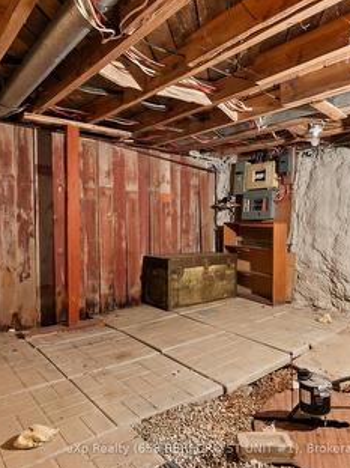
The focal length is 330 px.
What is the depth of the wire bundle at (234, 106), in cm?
269.4
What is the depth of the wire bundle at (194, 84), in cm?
233.0
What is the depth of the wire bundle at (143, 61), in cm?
202.0
